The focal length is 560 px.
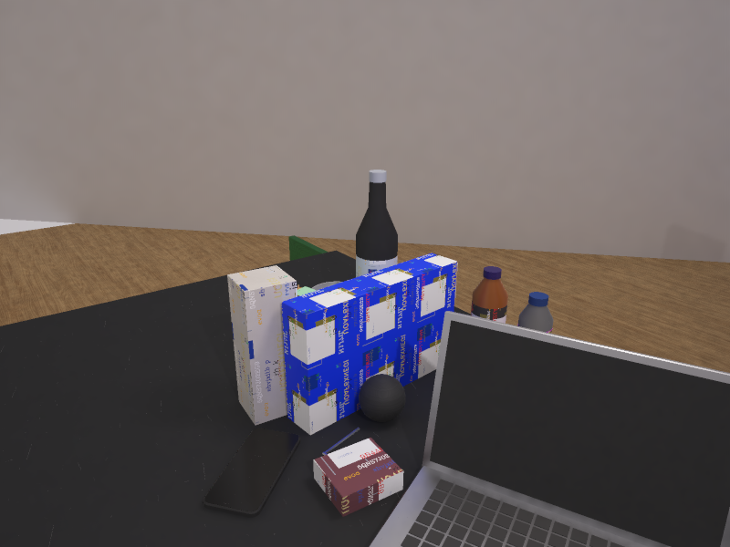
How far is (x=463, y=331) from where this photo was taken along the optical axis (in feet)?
2.140

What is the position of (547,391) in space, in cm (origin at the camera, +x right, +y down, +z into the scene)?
(20.0, 13.0, 61.2)

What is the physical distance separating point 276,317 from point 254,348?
51mm

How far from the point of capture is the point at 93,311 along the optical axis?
113.3 cm

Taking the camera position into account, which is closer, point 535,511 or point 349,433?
point 535,511

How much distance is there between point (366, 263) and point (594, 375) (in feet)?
1.578

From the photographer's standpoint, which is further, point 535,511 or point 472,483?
point 472,483

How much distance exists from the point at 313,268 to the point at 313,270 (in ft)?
0.041

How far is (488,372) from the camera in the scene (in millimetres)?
641

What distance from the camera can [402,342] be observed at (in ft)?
2.769

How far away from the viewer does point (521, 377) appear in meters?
0.624

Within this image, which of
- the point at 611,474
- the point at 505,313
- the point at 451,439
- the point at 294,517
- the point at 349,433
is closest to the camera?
the point at 611,474

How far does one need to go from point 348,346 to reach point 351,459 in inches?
6.04

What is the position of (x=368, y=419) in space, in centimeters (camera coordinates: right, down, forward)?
(0.5, 21.0, 79.6)

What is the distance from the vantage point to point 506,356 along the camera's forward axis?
2.067 ft

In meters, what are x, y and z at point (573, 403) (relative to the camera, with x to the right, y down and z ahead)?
(0.225, 0.140, 0.600)

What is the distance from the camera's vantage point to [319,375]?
74.2cm

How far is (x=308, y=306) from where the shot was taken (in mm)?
718

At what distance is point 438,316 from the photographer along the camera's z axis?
888 mm

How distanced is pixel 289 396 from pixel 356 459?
152 millimetres

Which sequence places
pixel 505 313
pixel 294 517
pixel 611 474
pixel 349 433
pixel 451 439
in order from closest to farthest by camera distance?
pixel 611 474 → pixel 294 517 → pixel 451 439 → pixel 349 433 → pixel 505 313

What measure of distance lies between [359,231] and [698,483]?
62.3 cm
